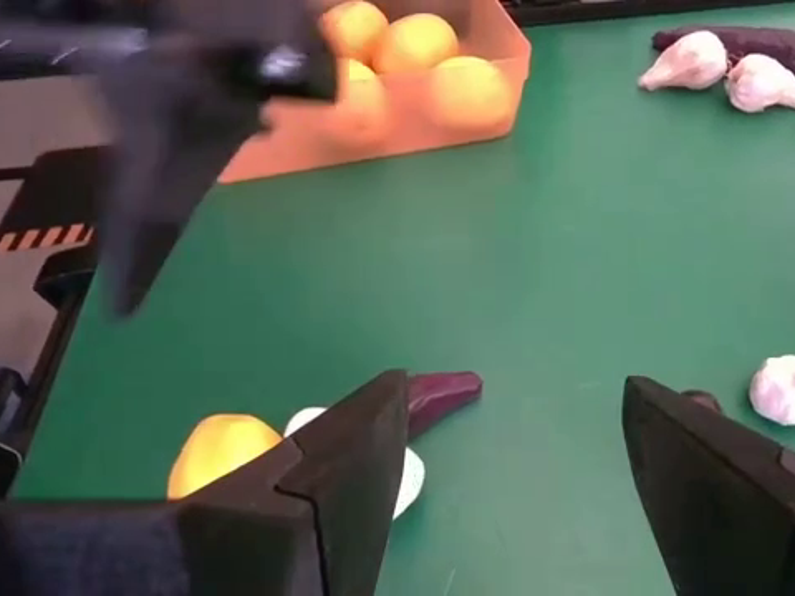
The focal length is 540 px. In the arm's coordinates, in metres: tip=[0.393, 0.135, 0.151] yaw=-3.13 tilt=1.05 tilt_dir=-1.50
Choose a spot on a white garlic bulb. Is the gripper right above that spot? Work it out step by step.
White garlic bulb: at (688, 67)
Going straight down, the gripper lands at: (529, 572)
Error right in the image ~ 0.154 m
Error up in the image ~ 0.364 m
Image right, in the arm's axes = (cos(yaw), sin(yaw)) = (cos(-3.13), sin(-3.13)) = (-1.000, -0.012)
Image up, in the arm's axes = (-sin(yaw), cos(yaw)) = (0.012, -1.000)
Move = error right * image right + error up * image up = 0.154 * (-1.000, -0.012) + 0.364 * (0.012, -1.000) = (-0.150, -0.366) m
Target = tip + move = (0.393, 0.135) + (-0.150, -0.366) = (0.243, -0.231) m
Length of the move = sqrt((-0.150)**2 + (-0.366)**2) = 0.396 m
Lined up (within 0.02 m)? 0.396 >= 0.02, so no
